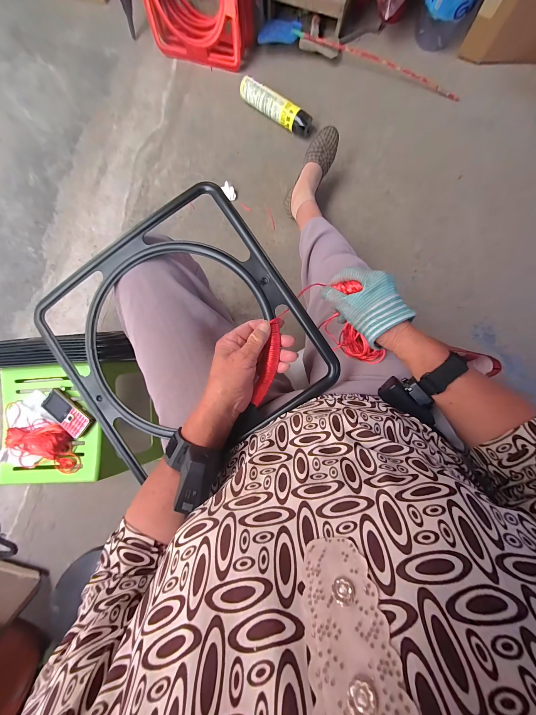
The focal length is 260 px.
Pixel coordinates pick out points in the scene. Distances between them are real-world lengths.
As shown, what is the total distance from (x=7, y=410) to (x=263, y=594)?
0.789 meters

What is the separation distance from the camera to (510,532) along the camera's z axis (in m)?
0.170

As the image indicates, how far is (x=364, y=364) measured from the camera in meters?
0.385

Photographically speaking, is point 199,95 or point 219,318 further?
point 199,95

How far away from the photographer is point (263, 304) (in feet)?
1.109

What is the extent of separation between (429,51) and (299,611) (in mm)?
1502

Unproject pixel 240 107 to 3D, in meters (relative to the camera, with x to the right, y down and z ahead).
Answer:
(-0.095, -0.877, 0.895)

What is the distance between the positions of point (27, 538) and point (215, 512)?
1181 mm

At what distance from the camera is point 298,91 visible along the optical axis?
97.7 cm

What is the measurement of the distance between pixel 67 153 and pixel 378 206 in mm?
1162

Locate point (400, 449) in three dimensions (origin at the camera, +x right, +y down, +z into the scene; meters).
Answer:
(0.126, 0.088, 0.245)

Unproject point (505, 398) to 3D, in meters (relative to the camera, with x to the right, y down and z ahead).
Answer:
(0.264, 0.045, 0.284)

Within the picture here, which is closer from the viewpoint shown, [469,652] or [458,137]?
[469,652]

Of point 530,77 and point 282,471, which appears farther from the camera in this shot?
point 530,77

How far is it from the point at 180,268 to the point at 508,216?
1004 mm

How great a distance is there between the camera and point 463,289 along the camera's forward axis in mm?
792

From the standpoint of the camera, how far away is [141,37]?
0.959 meters

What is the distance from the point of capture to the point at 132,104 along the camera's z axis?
943 millimetres

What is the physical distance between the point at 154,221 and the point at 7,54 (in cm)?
146.8

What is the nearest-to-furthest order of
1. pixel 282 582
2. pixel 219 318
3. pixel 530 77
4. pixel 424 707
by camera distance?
pixel 424 707, pixel 282 582, pixel 219 318, pixel 530 77

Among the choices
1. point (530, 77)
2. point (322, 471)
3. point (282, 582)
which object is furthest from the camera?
point (530, 77)

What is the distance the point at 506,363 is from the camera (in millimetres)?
767

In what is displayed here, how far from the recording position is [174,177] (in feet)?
2.989
